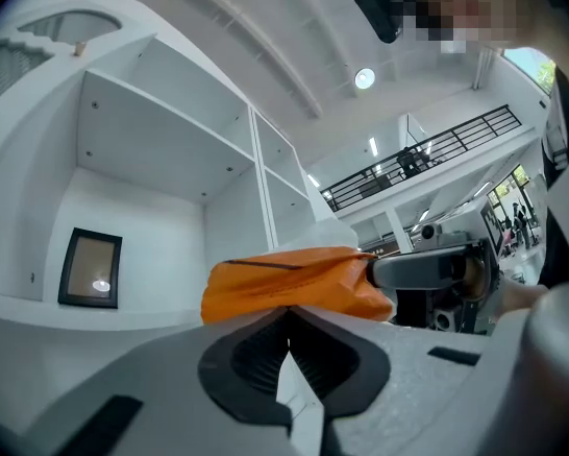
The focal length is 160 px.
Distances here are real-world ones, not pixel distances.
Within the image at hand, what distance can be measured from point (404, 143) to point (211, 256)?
6.260 m

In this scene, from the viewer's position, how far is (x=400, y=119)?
3.652 metres

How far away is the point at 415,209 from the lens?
3985mm

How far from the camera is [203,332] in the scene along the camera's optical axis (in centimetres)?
6.8

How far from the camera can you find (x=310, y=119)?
3978mm

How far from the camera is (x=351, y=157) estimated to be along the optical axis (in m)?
4.775

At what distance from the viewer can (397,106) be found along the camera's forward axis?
3.391m

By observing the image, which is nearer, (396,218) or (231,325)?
(231,325)

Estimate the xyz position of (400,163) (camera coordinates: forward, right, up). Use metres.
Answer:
(3.505, 3.121, 1.747)

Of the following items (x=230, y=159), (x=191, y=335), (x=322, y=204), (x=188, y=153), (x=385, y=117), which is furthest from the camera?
(x=385, y=117)

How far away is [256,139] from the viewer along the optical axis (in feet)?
1.408

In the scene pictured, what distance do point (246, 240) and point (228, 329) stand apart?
267mm

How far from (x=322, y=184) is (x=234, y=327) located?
5.693 metres

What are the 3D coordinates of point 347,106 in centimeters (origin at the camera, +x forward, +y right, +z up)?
(358.8, 175.0, 337.7)

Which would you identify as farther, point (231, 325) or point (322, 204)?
point (322, 204)

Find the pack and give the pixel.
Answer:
[294,281]

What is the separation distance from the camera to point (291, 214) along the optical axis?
635mm

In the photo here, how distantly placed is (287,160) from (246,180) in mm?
401
